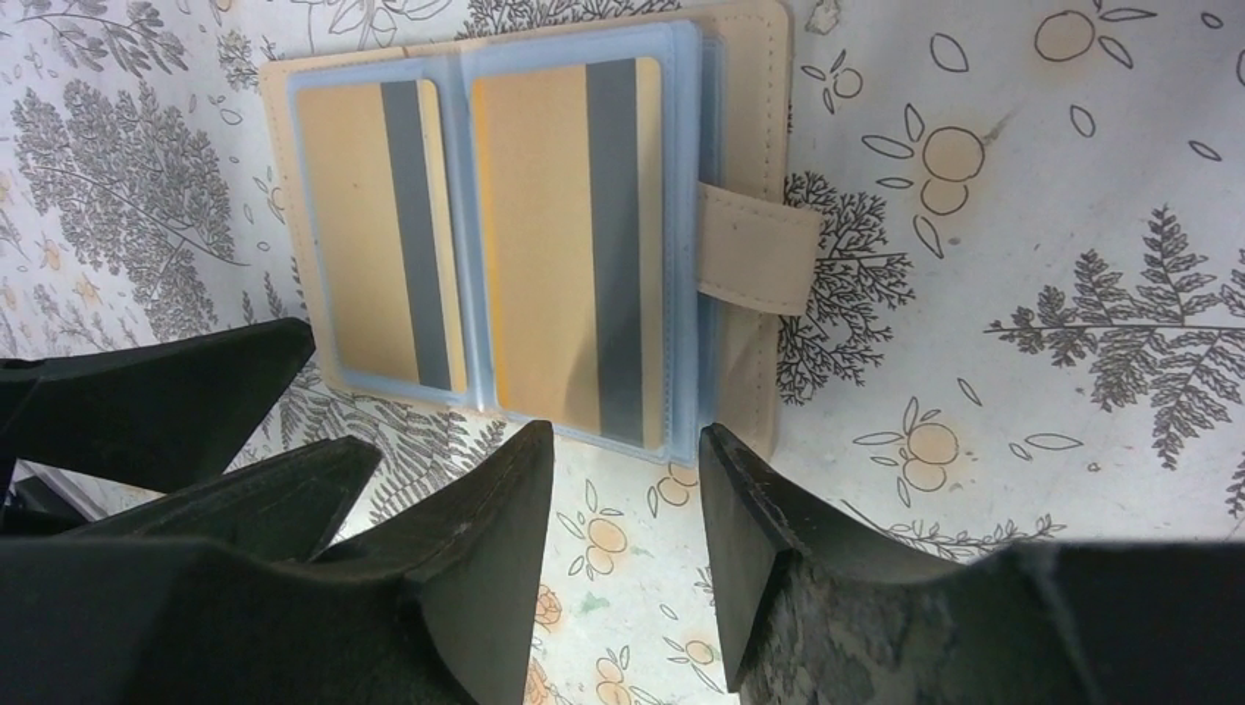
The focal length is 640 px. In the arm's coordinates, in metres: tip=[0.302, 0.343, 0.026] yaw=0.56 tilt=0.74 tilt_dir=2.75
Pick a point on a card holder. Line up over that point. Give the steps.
Card holder: at (499, 160)
Spot straight below the gripper: (645, 422)
Offset right in the image ≈ -0.038 m
Offset up in the image ≈ 0.063 m
Image right, in the arm's axes = (cos(yaw), sin(yaw)) = (cos(0.56), sin(0.56)) = (0.847, 0.531)
Image up, in the arm's axes = (-sin(yaw), cos(yaw)) = (-0.531, 0.847)
Move = offset right × image right + offset up × image up = -0.038 × (0.847, 0.531) + 0.063 × (-0.531, 0.847) = (-0.066, 0.033) m
Target = tip + move = (0.302, 0.343) + (-0.066, 0.033) = (0.236, 0.376) m
Distance to move = √((-0.066)² + 0.033²) = 0.074 m
Lined up before the move (within 0.02 m)? 0.074 ≥ 0.02, so no
